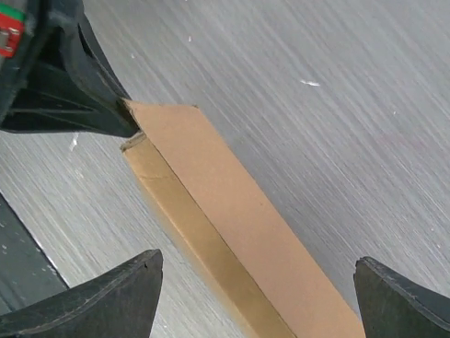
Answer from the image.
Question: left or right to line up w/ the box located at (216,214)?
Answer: Left.

